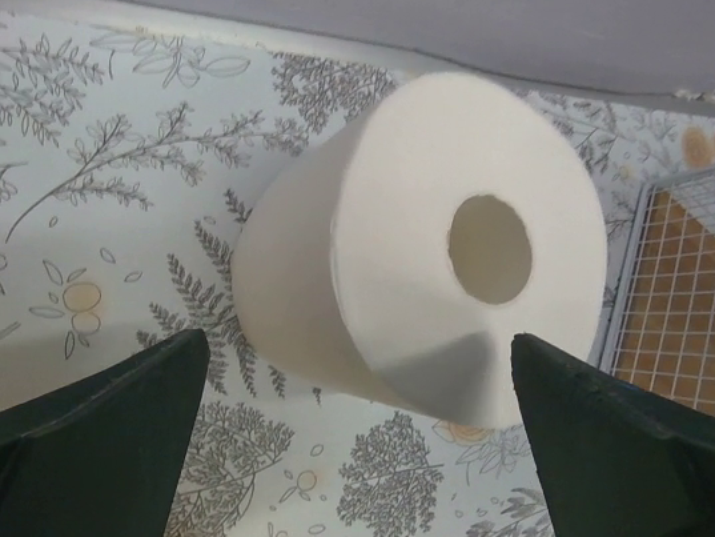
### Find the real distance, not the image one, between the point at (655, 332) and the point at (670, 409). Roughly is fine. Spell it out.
Two hundred seventy-nine millimetres

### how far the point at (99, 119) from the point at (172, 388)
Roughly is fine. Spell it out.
One hundred thirty-one millimetres

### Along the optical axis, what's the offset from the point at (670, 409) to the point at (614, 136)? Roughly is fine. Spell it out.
Two hundred sixty-six millimetres

